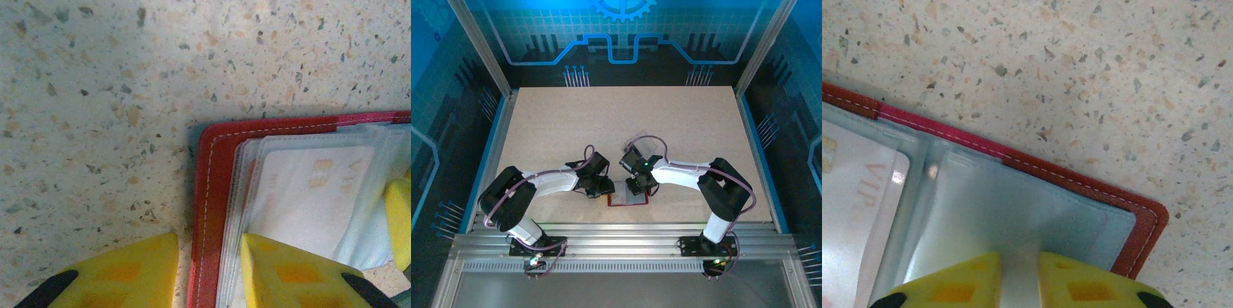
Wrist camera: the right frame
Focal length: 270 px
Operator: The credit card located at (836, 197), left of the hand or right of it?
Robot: Confirmed: left.
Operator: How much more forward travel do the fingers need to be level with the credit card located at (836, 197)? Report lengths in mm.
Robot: The credit card located at (836, 197) is 7 mm ahead.
